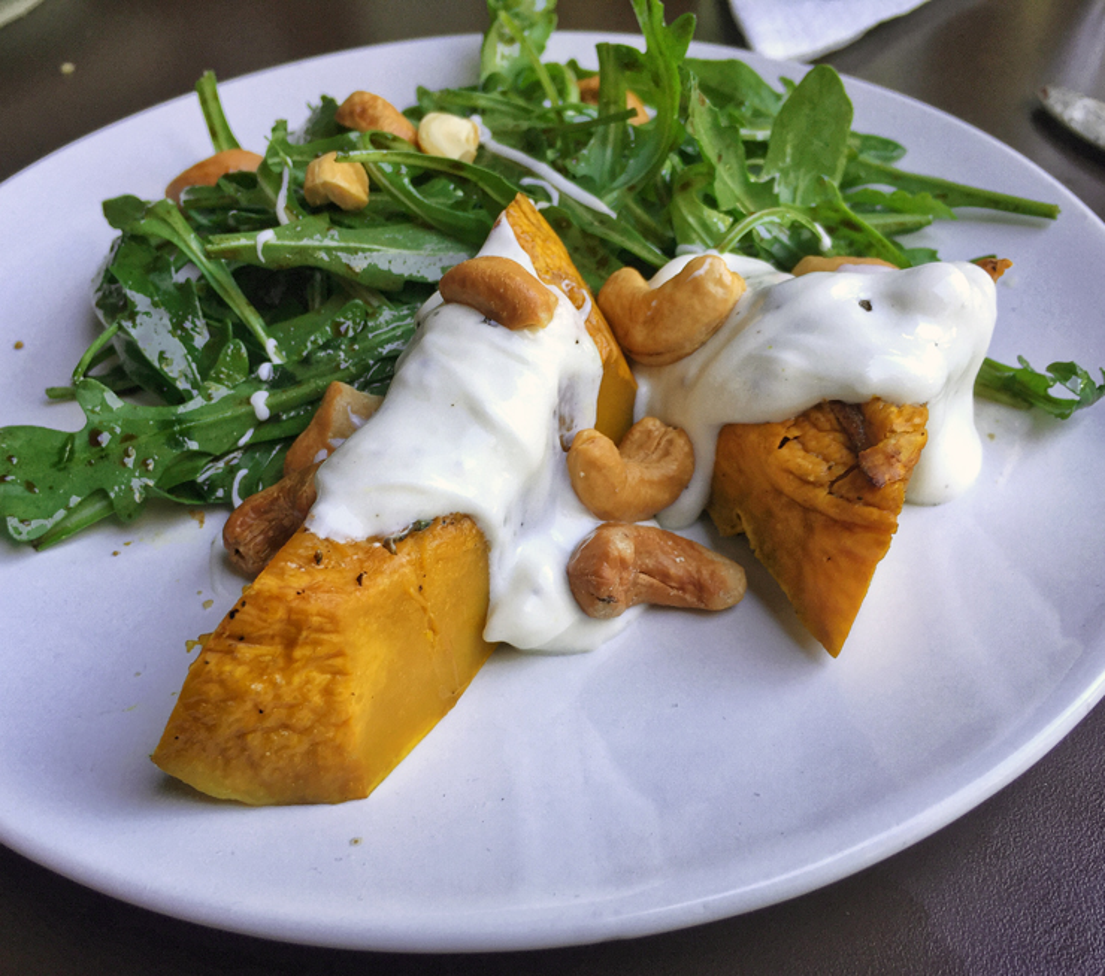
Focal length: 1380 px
Checking: how far is the surface at (x=562, y=673) from my camera right now?
a: 0.095 m
b: 0.202 m
b
Is the camera more than 0.07 m away from the roasted pumpkin wedge at pixel (x=354, y=632)?
a: No
b: Yes
b
depth of the arugula leaf at pixel (x=348, y=249)
a: 0.243 m
b: 0.416 m
a
distance camera the white yogurt sauce at pixel (x=484, y=458)
a: 0.288 m
b: 0.198 m
c: 0.611 m
d: 0.419 m
b
depth from camera for the surface at (x=175, y=445)
a: 0.472 m
b: 0.981 m
c: 0.227 m
c
how far the white yogurt sauce at pixel (x=484, y=458) from the surface at (x=1032, y=484)
a: 0.046 m
b: 0.091 m
b
